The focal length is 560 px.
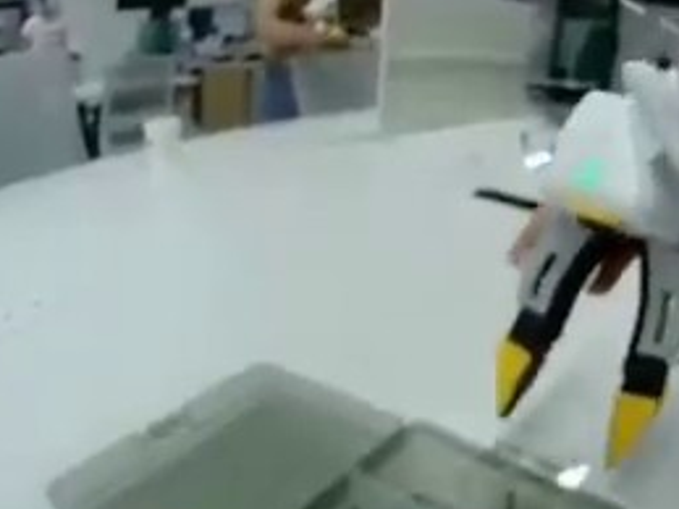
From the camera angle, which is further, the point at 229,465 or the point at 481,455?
the point at 229,465

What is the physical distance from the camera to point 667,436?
30.6 centimetres

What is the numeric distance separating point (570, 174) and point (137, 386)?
1.047 feet

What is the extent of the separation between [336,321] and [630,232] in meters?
0.28

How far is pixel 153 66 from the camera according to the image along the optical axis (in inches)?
114.25

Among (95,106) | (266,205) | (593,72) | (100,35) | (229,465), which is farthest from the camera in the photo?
(100,35)

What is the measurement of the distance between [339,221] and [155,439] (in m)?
0.44

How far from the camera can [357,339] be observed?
43.3cm

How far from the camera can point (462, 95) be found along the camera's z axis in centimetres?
143.2

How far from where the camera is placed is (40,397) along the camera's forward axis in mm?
364

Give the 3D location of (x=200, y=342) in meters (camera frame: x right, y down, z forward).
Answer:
(-0.113, 0.067, 0.434)

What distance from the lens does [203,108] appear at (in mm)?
3878

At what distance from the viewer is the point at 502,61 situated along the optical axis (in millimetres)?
1548

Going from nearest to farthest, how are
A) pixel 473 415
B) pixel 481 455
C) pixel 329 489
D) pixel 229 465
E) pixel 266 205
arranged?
pixel 329 489, pixel 481 455, pixel 229 465, pixel 473 415, pixel 266 205

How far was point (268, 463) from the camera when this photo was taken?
0.29 m

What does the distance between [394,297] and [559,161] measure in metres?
0.29

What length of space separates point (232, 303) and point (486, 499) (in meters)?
0.31

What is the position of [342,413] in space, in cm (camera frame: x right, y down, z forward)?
(0.0, 8.9, 30.8)

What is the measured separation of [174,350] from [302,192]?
0.43 meters

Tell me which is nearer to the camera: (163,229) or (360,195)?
(163,229)

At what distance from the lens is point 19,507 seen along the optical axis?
267 mm

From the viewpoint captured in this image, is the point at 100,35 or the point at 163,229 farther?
the point at 100,35

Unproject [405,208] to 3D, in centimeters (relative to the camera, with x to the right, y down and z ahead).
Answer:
(8.6, -6.1, 74.1)
